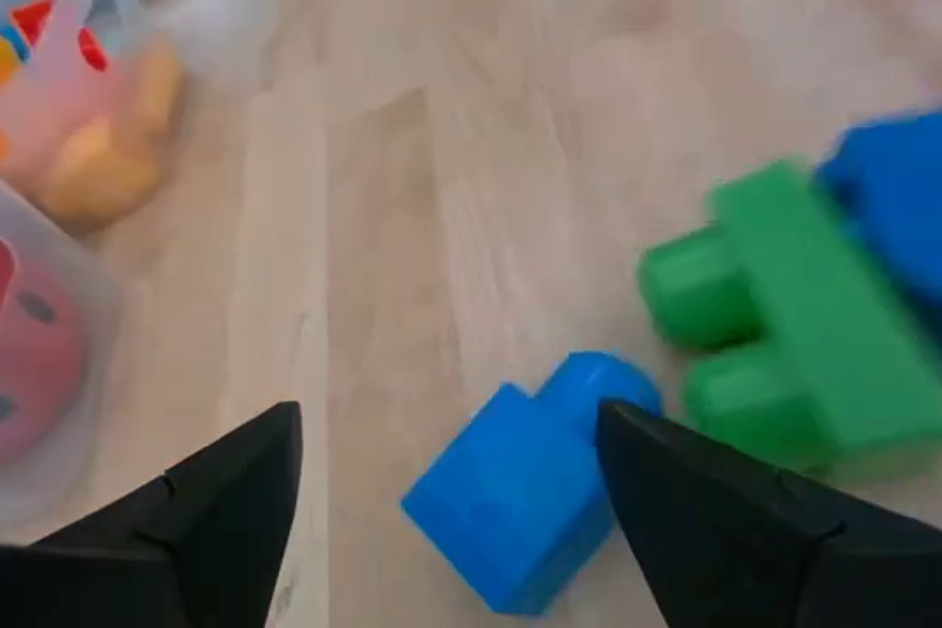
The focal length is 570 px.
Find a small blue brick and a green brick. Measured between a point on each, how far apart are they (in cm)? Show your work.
Small blue brick: at (515, 498), depth ≈ 12.2 cm
Green brick: at (787, 335), depth ≈ 11.1 cm
Difference in the image plane ≈ 6.3 cm
Depth difference = 12.2 - 11.1 = 1.1 cm
Total distance = √(difference in the image plane² + depth difference²) = √(6.3² + 1.1²) = 6.4 cm
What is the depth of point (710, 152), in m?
0.17
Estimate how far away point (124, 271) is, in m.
0.28
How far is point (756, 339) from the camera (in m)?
0.13
